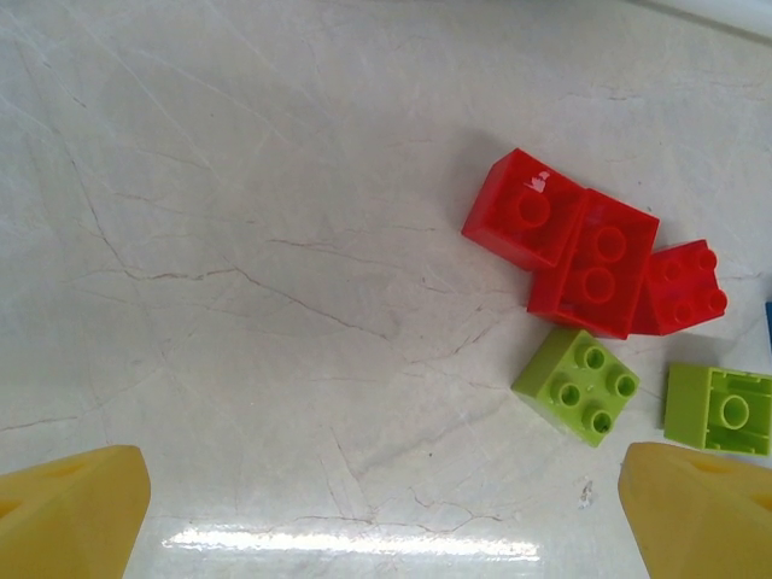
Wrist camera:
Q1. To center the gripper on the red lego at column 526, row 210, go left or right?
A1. Right

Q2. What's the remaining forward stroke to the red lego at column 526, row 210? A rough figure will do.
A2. 4 in

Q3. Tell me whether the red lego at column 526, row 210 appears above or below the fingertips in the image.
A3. Above

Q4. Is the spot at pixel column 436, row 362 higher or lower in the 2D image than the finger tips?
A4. Higher

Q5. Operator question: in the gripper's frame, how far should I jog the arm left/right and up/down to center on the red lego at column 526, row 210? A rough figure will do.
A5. Right 2 in, up 1 in

